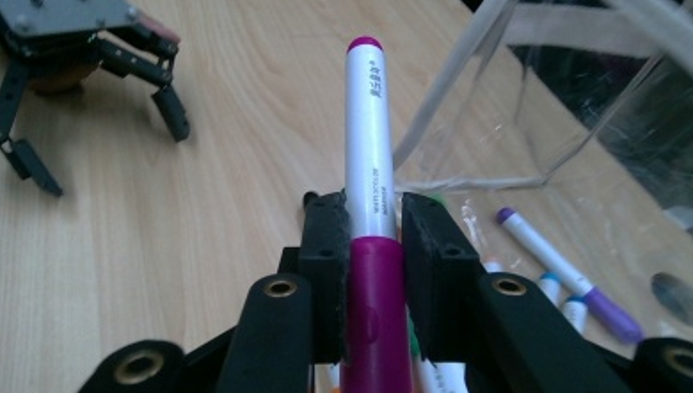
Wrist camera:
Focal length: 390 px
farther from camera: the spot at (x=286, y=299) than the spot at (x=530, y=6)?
no
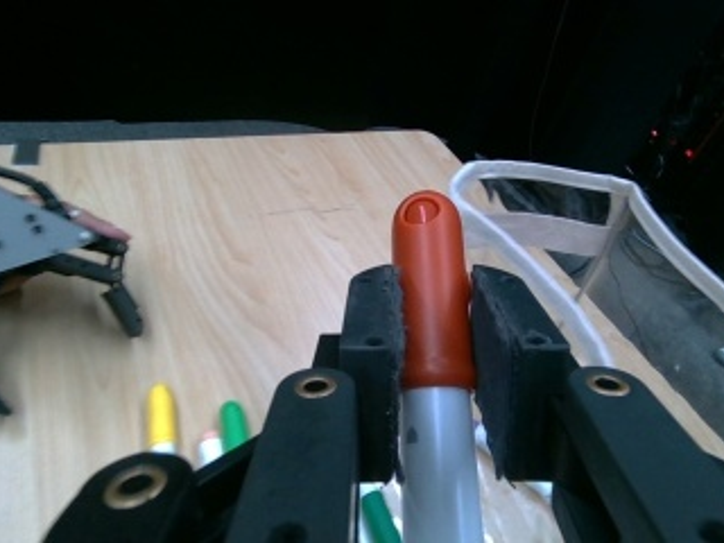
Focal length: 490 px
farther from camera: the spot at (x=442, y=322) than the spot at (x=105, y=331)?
no
